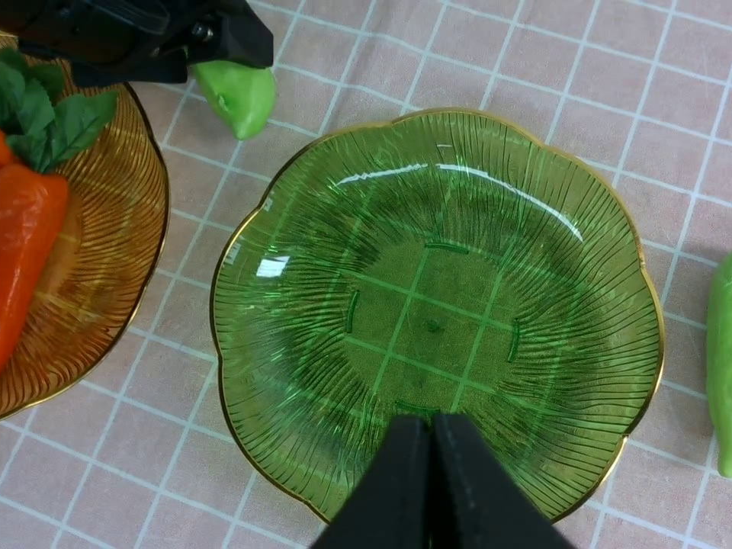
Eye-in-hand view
**Question:** What's nearer the camera in this picture, the spot at pixel (x=91, y=66) or the spot at pixel (x=181, y=367)?
**Answer:** the spot at pixel (x=91, y=66)

**Question:** the depth at the spot at pixel (x=328, y=386)? Give it in m. No need to be exact.
**Answer:** 0.42 m

**Question:** Let me know the depth of the spot at pixel (x=570, y=202). Give it in m. No need to be exact.
**Answer:** 0.40 m

